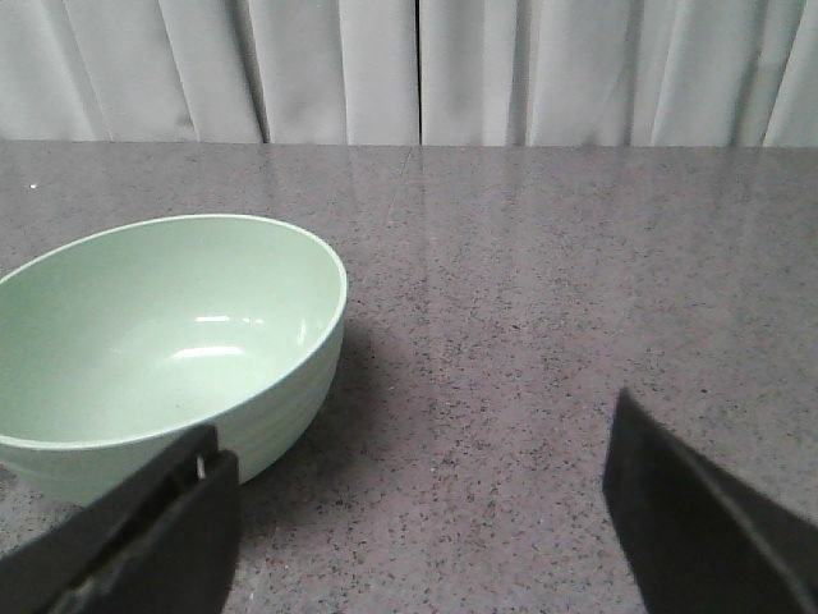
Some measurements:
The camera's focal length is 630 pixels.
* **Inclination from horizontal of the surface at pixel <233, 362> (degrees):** 18
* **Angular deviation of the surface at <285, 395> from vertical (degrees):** 14
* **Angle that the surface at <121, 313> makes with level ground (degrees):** 65
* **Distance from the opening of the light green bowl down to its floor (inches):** 3
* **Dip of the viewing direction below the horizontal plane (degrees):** 35
